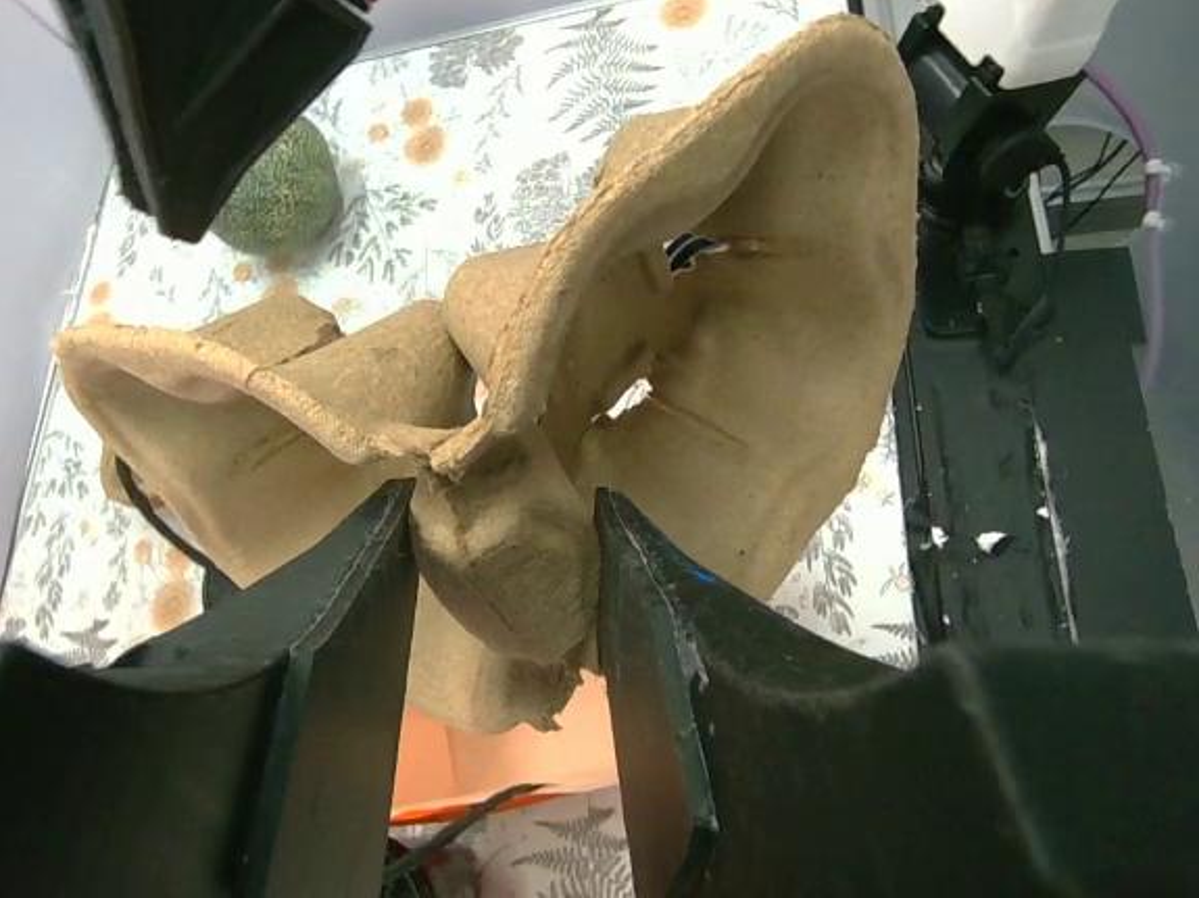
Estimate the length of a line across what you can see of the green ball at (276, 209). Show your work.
Physical span ≈ 10.6 cm
Opposite edges: (237, 249), (331, 155)
Apparent span = √((331 − 237)² + (249 − 155)²) = 133 px
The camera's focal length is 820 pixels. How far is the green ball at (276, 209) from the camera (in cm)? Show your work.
Distance from the camera = focal length × physical span / apparent span = 820 × 10.6 / 133 = 65.4 cm
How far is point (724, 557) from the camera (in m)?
0.17
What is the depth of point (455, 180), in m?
0.68
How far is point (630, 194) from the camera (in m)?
0.11
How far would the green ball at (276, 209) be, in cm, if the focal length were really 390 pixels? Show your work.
Distance from the camera = focal length × physical span / apparent span = 390 × 10.6 / 133 = 31.1 cm
